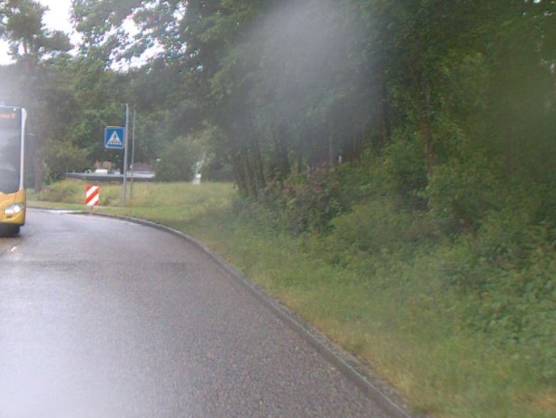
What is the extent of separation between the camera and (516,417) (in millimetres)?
7680

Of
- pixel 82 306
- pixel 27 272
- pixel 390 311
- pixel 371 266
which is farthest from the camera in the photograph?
pixel 27 272

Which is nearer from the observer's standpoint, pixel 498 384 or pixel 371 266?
pixel 498 384

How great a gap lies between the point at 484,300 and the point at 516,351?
14.3 ft

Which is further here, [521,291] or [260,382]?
[521,291]

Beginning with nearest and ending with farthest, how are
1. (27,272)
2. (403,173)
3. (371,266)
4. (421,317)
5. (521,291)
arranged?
(421,317) < (521,291) < (371,266) < (27,272) < (403,173)

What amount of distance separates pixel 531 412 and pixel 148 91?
93.0ft

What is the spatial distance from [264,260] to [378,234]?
190 cm

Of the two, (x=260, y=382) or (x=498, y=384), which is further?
(x=260, y=382)

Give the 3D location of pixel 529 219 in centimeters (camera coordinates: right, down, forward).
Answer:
(277, 11, 1468)

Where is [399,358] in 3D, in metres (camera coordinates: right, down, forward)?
(0.88, 1.03, 9.61)

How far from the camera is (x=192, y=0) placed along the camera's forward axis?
3443 cm

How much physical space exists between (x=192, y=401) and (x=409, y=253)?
9961 mm

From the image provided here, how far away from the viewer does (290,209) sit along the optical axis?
27330mm

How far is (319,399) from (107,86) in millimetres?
30534

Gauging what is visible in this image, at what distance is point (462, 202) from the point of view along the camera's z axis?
18469 mm

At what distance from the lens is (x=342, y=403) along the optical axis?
28.7 feet

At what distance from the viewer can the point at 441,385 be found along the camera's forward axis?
8622 mm

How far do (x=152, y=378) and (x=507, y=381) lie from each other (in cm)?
251

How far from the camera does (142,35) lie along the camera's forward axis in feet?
116

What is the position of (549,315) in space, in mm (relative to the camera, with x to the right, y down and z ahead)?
(2100, 782, 10355)

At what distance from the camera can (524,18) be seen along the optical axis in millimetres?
12791

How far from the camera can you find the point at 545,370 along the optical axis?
9013 millimetres
